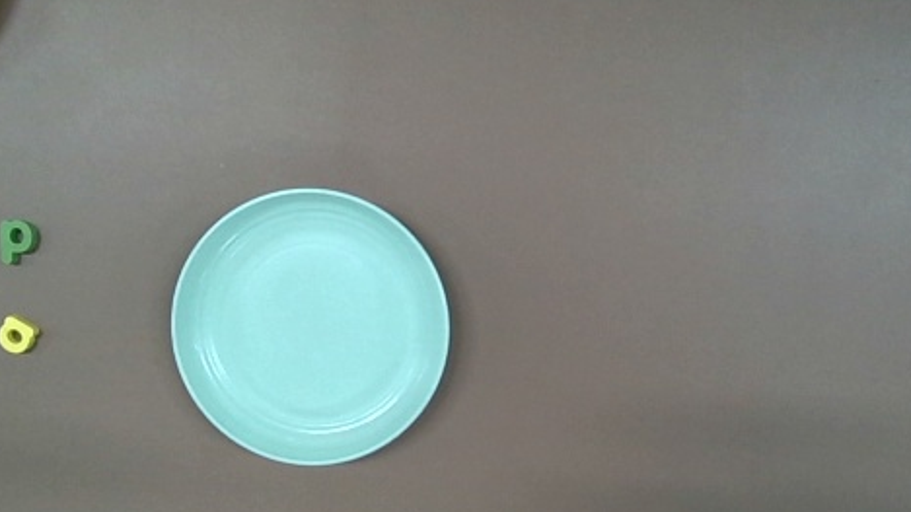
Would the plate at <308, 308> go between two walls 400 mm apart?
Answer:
Yes.
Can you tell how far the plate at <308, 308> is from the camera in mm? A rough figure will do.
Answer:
555 mm.
